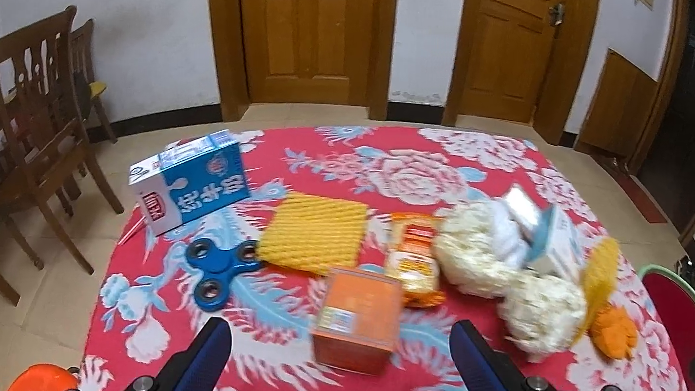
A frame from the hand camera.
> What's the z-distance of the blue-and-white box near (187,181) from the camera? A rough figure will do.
24 centimeters.
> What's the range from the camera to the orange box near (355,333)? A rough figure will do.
14 centimeters.
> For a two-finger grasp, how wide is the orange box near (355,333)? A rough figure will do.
4 centimeters.
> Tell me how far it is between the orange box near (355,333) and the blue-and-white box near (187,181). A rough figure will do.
20 centimeters.
